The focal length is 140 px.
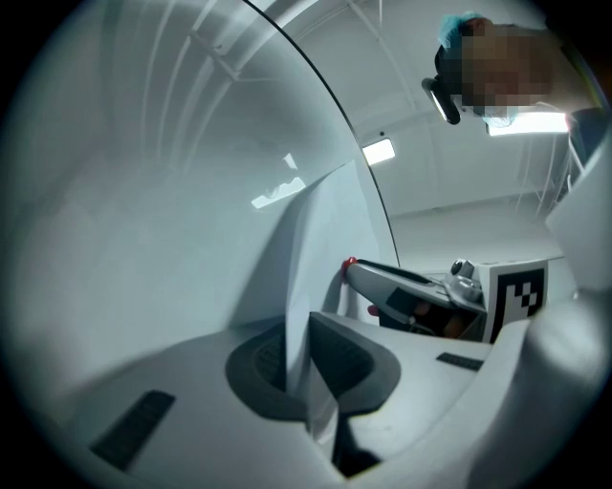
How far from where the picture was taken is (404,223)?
227.6 centimetres

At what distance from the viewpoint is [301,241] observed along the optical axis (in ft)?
0.418

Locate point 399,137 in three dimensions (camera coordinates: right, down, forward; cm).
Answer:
(117.6, -135.1, 139.4)

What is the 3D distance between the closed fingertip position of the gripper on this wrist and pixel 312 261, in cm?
4.1

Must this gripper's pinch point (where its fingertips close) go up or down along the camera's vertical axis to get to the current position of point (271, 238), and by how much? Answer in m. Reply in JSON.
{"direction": "up", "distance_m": 0.057}

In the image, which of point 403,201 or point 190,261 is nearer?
point 190,261

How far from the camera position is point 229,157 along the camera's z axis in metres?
0.076

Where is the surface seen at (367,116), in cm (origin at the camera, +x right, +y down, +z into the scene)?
(74.2, -153.6, 133.7)

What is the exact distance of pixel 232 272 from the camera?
7.5 centimetres

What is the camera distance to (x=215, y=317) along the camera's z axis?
0.065 metres

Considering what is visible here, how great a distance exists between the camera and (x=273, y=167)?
0.335ft

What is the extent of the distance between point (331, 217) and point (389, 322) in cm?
13.5

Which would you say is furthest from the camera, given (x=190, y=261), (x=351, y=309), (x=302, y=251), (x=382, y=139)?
(x=382, y=139)

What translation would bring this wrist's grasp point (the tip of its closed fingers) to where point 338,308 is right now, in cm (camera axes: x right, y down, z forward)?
(2.7, 1.8, 3.7)

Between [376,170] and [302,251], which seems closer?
[302,251]

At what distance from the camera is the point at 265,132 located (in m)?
0.097

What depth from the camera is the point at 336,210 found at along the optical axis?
0.520 feet

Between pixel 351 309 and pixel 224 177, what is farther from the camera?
pixel 351 309

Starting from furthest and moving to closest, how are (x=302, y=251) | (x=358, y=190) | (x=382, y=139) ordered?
(x=382, y=139) → (x=358, y=190) → (x=302, y=251)

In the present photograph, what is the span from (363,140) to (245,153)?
2.168 metres

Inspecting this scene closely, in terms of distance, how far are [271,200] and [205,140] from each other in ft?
0.188

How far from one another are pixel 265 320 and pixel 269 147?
0.449ft

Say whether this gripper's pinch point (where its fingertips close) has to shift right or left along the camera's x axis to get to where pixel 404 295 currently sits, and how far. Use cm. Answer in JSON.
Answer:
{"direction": "right", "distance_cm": 7.5}

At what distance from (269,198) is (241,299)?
6.9 centimetres

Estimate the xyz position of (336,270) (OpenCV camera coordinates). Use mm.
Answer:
(31, 29, 148)

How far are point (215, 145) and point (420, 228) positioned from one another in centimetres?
281.5

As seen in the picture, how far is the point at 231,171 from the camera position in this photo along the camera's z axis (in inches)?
3.05
